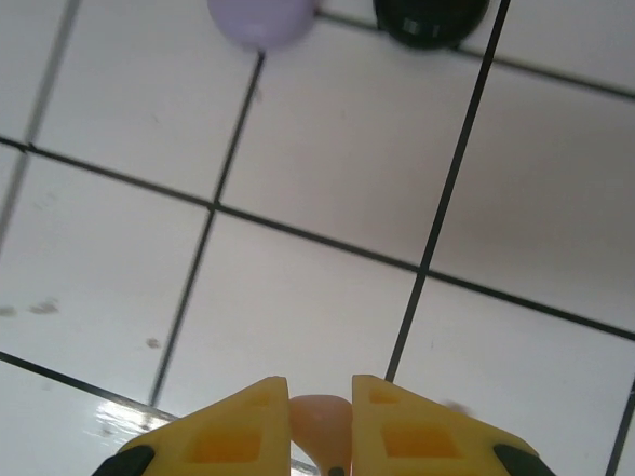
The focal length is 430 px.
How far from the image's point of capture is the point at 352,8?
19.9 cm

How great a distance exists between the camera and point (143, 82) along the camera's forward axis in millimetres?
204

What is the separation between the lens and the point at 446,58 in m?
0.19

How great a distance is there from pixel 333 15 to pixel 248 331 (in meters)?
0.15

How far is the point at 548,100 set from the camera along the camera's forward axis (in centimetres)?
19.0

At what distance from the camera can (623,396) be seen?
18.1 cm

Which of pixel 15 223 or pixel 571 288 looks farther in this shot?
pixel 15 223

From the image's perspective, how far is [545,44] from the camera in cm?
19.1

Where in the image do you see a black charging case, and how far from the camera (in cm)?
(431, 7), 17.7 cm

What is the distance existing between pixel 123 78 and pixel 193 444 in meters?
0.19

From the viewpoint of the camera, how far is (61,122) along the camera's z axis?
206mm

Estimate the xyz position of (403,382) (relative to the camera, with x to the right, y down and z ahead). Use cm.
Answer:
(3.8, 6.4, 18.8)

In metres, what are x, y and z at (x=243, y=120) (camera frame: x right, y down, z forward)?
(-0.035, -0.055, 0.200)

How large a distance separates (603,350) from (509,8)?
157 mm

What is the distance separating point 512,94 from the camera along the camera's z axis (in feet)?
0.63

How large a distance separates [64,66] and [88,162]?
0.164 ft
